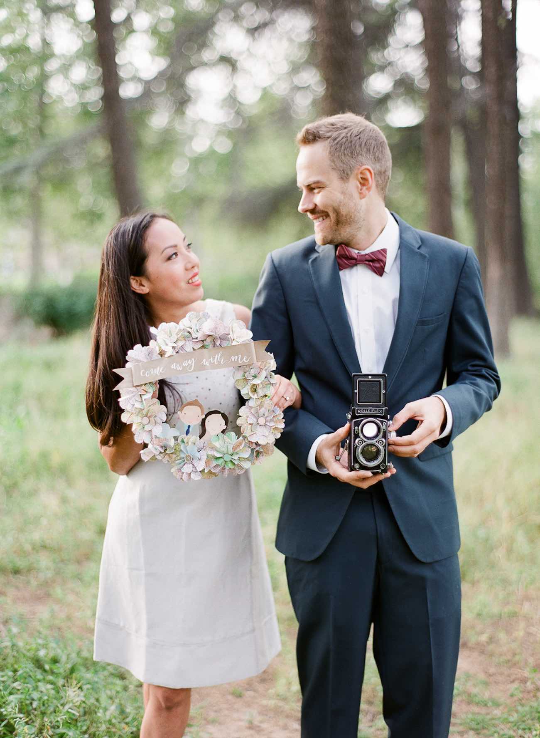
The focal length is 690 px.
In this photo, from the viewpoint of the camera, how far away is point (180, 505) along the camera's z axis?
2604 millimetres

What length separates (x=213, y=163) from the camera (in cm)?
1541

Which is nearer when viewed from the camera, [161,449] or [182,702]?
[161,449]

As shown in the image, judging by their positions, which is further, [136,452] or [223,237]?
[223,237]

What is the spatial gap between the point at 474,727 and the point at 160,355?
2.58 m

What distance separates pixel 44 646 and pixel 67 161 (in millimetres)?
9045

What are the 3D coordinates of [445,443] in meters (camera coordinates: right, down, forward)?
(0.62, 0.26, 2.42)

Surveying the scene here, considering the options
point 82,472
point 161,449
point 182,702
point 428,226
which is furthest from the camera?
point 428,226

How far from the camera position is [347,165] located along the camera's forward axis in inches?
95.4

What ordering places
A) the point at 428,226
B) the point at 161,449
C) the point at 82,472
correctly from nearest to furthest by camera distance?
the point at 161,449
the point at 82,472
the point at 428,226

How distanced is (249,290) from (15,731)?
713 inches

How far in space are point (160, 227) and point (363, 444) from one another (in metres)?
1.18

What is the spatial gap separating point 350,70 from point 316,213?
12.9ft

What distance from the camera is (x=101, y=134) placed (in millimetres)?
10656

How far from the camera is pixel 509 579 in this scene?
4766 mm

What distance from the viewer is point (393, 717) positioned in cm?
262

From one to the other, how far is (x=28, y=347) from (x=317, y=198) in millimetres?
10197

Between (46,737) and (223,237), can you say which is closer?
(46,737)

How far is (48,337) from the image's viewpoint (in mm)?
15172

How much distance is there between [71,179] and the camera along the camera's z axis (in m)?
11.4

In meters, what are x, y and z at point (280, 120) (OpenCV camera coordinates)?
(0.21, -4.96, 13.72)

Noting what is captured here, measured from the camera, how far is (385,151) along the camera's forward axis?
8.34 feet

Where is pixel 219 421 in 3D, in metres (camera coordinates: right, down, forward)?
(-0.17, 0.18, 2.36)
